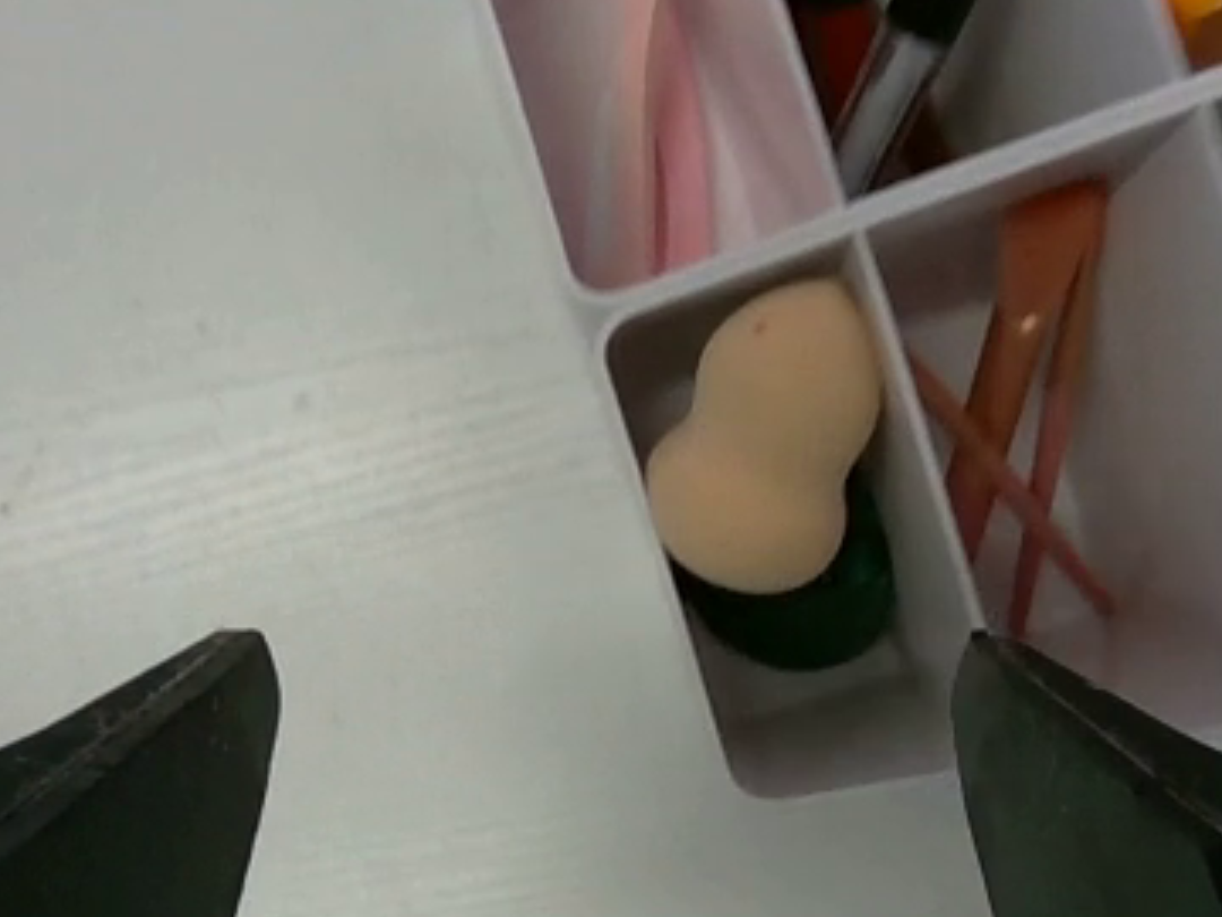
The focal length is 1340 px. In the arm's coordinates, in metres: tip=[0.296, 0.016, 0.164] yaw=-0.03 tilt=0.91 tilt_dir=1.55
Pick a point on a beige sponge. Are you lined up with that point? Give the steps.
Beige sponge: pixel (762, 429)
Going straight down, the gripper lands at: (626, 601)
Offset right in the picture ≈ 0.025 m
Offset up in the picture ≈ 0.033 m
Picture right, in the arm's axes = (cos(yaw), sin(yaw)) = (cos(-0.03), sin(-0.03)) = (1.000, -0.030)
Picture up, in the arm's axes = (-sin(yaw), cos(yaw)) = (0.030, 1.000)
Move = offset right * picture right + offset up * picture up = 0.025 * (1.000, -0.030) + 0.033 * (0.030, 1.000) = (0.026, 0.032) m
New position = tip + move = (0.296, 0.016) + (0.026, 0.032) = (0.322, 0.048) m
Distance to move = sqrt(0.026^2 + 0.032^2) = 0.041 m
Lined up (within 0.02 m)? 0.041 >= 0.02, so no
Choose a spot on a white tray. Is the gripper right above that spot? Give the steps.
White tray: pixel (795, 759)
Going straight down, the gripper lands at: (626, 601)
Offset right in the picture ≈ 0.034 m
Offset up in the picture ≈ -0.028 m
Picture right, in the arm's axes = (cos(yaw), sin(yaw)) = (cos(-0.03), sin(-0.03)) = (1.000, -0.030)
Picture up, in the arm's axes = (-sin(yaw), cos(yaw)) = (0.030, 1.000)
Move = offset right * picture right + offset up * picture up = 0.034 * (1.000, -0.030) + (-0.028) * (0.030, 1.000) = (0.033, -0.029) m
New position = tip + move = (0.296, 0.016) + (0.033, -0.029) = (0.329, -0.013) m
Distance to move = sqrt(0.033^2 + (-0.029)^2) = 0.044 m
Lined up (within 0.02 m)? 0.044 >= 0.02, so no
